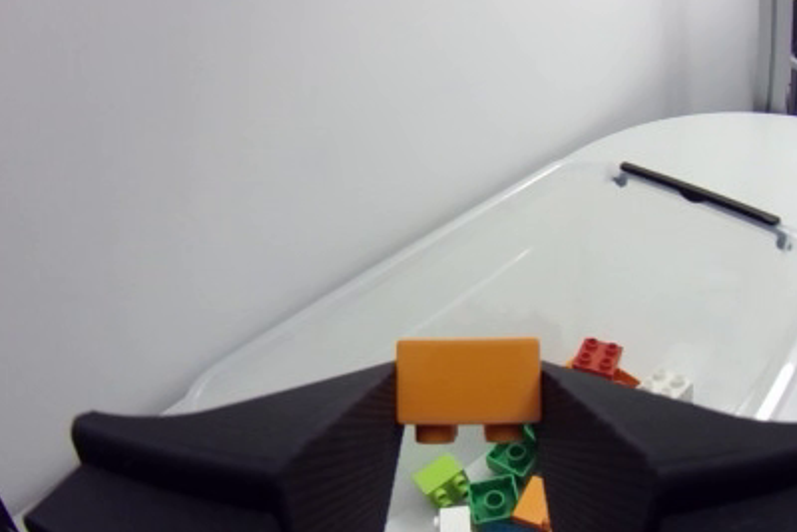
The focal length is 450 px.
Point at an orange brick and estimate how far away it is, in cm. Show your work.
Position in the image: (469, 381)
Opposite edges: (468, 337), (468, 425)
Size in the image = 425 - 337 = 88 px
True size ≈ 1.9 cm
Depth = focal length × true size / size in the image = 450 × 1.9 / 88 = 9.7 cm
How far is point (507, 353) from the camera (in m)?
0.094
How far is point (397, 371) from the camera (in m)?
0.094
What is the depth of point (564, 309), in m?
0.322
